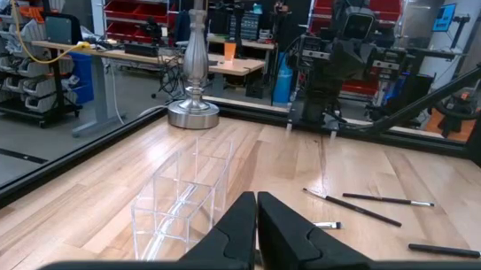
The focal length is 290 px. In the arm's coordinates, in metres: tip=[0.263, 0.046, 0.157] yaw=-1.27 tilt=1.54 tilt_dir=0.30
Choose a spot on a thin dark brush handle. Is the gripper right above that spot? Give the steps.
Thin dark brush handle: at (453, 251)
Going straight down, the gripper lands: below the picture
Offset right in the picture ≈ 0.275 m
Offset up in the picture ≈ 0.183 m
Picture right, in the arm's axes = (cos(yaw), sin(yaw)) = (cos(-1.27), sin(-1.27)) = (0.296, -0.955)
Picture up, in the arm's axes = (-sin(yaw), cos(yaw)) = (0.955, 0.296)
Move = offset right × picture right + offset up × picture up = 0.275 × (0.296, -0.955) + 0.183 × (0.955, 0.296) = (0.256, -0.208) m
Target = tip + move = (0.263, 0.046) + (0.256, -0.208) = (0.519, -0.162) m
Distance to move = √(0.256² + (-0.208)²) = 0.330 m
Lined up (within 0.02 m)? 0.330 ≥ 0.02, so no
